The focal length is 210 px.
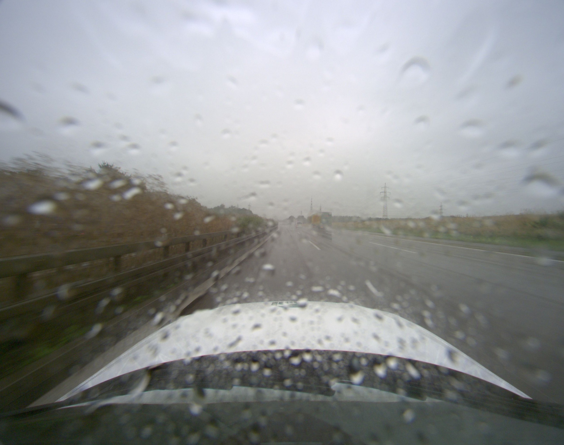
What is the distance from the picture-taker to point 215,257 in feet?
25.0

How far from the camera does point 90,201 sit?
343 centimetres

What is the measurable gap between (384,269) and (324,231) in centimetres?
3921

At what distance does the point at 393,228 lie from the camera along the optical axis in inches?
1336

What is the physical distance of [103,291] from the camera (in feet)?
10.2

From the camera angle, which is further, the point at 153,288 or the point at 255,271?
the point at 255,271

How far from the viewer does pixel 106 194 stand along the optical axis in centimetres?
355

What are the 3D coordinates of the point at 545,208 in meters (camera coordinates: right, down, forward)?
(21.14, -1.04, 17.18)

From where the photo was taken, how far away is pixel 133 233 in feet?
14.0

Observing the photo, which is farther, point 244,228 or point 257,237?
point 257,237

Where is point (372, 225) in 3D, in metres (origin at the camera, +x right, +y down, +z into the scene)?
(17.57, 0.84, 42.89)

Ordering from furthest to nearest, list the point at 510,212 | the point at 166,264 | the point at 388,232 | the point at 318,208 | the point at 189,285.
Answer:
the point at 318,208
the point at 388,232
the point at 510,212
the point at 189,285
the point at 166,264

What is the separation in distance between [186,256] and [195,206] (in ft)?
8.11

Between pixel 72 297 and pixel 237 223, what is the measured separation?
34.7 ft

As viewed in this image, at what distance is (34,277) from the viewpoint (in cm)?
301

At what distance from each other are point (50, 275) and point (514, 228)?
1013 inches

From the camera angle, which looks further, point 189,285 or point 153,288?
point 189,285

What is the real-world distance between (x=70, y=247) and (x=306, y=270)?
5.25 metres

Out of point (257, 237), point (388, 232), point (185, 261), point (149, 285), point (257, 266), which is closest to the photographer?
point (149, 285)

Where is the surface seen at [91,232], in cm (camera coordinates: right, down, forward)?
(-337, 20, 365)

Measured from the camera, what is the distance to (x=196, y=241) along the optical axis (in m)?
8.76

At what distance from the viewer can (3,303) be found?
2226 millimetres

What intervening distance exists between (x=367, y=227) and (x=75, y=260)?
151 feet
